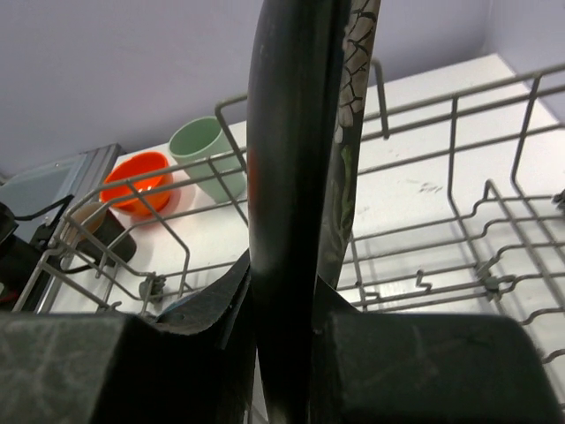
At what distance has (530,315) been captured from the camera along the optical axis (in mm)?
288

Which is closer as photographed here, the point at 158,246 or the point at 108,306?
the point at 108,306

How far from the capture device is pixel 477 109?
0.964 ft

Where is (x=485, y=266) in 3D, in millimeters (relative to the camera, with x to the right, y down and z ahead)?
(179, 51, 314)

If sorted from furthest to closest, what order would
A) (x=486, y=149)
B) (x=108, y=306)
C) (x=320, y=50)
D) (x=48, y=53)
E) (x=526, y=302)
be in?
(x=48, y=53), (x=486, y=149), (x=108, y=306), (x=526, y=302), (x=320, y=50)

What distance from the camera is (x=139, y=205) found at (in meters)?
0.50

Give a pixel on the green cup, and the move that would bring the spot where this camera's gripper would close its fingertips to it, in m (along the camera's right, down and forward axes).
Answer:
[196,139], offset (-0.124, -0.117, 0.332)

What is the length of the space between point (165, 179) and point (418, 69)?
1.532 ft

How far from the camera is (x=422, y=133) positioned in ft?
1.57

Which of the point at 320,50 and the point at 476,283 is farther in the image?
the point at 476,283

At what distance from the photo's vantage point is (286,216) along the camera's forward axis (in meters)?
0.07

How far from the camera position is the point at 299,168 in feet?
0.22

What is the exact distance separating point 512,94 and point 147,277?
21.25 inches

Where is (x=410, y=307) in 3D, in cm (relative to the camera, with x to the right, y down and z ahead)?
(11.6, 9.3, 32.7)

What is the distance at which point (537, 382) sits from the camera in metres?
0.03

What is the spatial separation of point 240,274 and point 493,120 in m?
0.47

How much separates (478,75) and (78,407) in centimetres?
62.5

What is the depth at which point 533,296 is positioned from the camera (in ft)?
1.00
